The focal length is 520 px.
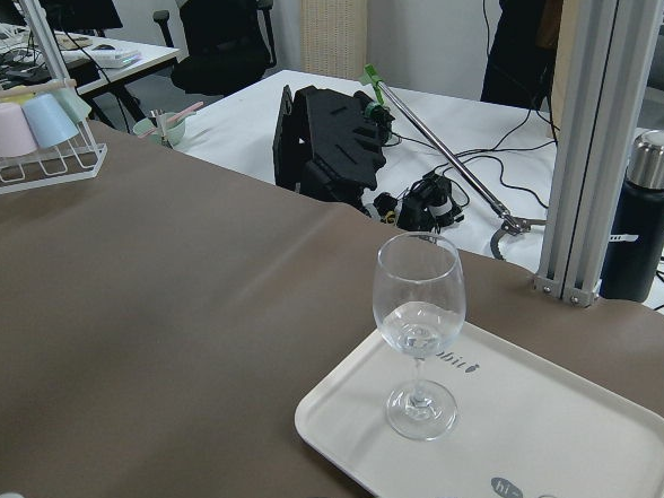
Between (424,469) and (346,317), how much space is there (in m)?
0.212

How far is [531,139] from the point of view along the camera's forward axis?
1161 millimetres

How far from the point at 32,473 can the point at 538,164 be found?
99.3 cm

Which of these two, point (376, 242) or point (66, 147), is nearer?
point (376, 242)

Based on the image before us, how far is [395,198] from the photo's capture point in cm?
103.3

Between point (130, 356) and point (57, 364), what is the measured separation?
0.091 metres

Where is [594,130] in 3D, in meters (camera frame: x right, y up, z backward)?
(0.247, 0.112, -0.486)

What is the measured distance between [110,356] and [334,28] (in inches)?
94.32

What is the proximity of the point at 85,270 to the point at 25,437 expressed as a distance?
287 millimetres

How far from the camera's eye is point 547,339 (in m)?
0.572

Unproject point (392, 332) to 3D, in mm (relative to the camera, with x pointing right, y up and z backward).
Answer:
(49, -67, -421)

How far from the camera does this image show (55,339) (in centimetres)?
67.3

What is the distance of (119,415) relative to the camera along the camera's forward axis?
565 millimetres

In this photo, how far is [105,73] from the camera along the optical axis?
191.2 cm

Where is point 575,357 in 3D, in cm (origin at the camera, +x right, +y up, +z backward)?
(25.7, -11.4, -54.9)

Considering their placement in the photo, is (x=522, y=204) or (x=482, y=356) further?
(x=522, y=204)

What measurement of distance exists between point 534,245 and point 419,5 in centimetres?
212.5

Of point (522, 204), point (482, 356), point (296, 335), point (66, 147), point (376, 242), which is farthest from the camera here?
point (66, 147)

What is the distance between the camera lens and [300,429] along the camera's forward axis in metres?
0.514

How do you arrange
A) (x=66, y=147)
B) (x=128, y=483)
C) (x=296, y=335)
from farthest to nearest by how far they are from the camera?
(x=66, y=147) → (x=296, y=335) → (x=128, y=483)

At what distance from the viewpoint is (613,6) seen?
42.1 centimetres

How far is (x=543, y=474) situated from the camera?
456 millimetres

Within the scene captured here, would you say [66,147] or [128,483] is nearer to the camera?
[128,483]
